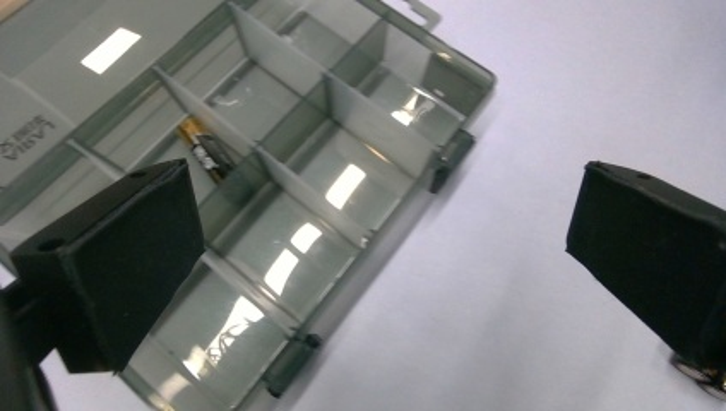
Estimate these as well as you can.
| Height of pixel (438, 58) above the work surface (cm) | 3.2 |
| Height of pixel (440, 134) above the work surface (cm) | 0.0 |
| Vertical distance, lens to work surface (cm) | 18.7 |
